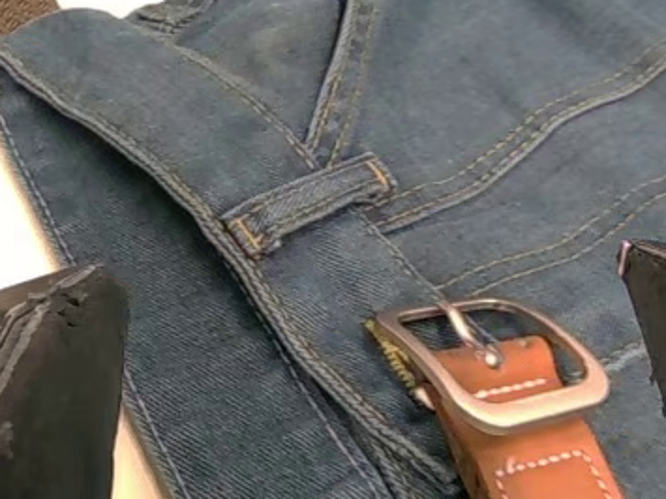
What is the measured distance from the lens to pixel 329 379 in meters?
0.164

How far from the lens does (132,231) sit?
0.188 meters

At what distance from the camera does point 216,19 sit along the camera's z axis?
252 mm

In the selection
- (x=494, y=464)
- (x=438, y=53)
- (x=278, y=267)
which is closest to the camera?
(x=494, y=464)

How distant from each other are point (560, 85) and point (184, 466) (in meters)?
0.172

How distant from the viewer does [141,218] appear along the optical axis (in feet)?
0.625

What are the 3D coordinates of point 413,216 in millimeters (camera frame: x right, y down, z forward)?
(21, -9, 199)

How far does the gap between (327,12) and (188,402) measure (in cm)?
15.6

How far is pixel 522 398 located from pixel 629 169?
104 millimetres

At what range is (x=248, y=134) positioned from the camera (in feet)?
0.688

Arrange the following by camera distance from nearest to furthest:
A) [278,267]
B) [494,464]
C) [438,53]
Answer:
[494,464] → [278,267] → [438,53]

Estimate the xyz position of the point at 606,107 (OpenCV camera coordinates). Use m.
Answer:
(0.088, -0.046, 0.238)

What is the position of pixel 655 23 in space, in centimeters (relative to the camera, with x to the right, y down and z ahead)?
(11.6, -8.2, 26.9)

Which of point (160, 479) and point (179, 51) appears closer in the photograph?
point (160, 479)

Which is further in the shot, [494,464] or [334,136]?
[334,136]

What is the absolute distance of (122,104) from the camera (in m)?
0.209

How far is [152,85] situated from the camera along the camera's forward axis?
21.6 centimetres

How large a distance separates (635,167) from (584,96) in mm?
33

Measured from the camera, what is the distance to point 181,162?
0.197 m

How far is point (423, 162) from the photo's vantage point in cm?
21.5

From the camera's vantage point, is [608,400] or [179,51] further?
[179,51]

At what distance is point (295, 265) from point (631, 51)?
15.2 cm

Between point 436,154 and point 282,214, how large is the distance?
0.055m
